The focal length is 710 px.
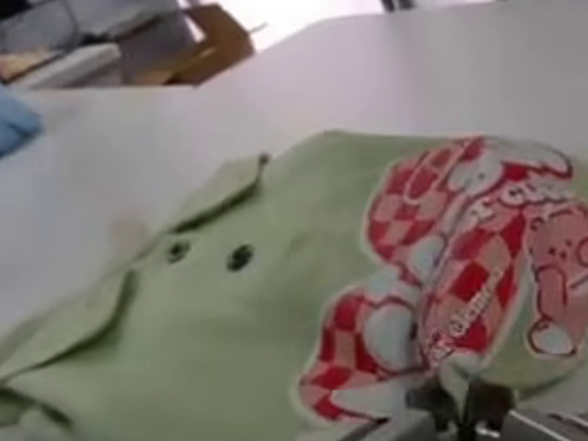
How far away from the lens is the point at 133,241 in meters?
0.53

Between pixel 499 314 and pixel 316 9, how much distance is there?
8.495ft

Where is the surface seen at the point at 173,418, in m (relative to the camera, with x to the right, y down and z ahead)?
(-0.045, 0.078, 0.289)

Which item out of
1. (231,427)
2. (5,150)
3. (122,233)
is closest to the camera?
(231,427)

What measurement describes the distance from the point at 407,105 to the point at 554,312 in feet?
1.09

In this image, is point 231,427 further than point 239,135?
No

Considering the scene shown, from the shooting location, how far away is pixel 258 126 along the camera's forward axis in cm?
63.0

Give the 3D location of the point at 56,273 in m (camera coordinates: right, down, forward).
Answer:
(-0.161, 0.038, 0.537)

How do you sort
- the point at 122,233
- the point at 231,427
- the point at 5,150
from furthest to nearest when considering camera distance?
the point at 5,150 > the point at 122,233 > the point at 231,427

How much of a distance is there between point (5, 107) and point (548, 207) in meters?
0.81

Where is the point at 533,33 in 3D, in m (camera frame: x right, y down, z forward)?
(0.198, -0.156, 0.563)

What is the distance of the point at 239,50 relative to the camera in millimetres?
2963

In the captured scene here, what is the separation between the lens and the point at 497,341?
0.743ft

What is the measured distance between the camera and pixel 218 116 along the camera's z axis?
0.70 metres

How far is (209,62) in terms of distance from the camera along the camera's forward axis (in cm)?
289.1

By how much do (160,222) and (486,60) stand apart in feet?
0.92

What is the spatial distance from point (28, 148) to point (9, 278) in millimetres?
362

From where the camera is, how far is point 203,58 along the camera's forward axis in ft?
9.49

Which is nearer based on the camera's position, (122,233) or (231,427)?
(231,427)

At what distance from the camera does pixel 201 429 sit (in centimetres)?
27.8

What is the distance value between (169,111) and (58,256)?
0.26 meters

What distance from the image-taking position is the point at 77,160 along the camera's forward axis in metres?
0.76
